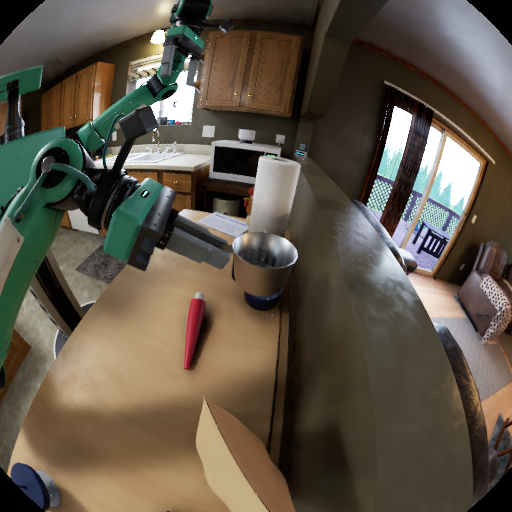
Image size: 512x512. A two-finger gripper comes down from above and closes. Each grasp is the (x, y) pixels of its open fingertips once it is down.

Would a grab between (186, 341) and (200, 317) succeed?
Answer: No

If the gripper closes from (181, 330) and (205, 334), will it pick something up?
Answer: Yes

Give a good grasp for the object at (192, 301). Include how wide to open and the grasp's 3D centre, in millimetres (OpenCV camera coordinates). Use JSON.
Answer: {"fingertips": [[181, 328], [206, 332]], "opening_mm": 47, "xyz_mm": [-115, 138, 341]}

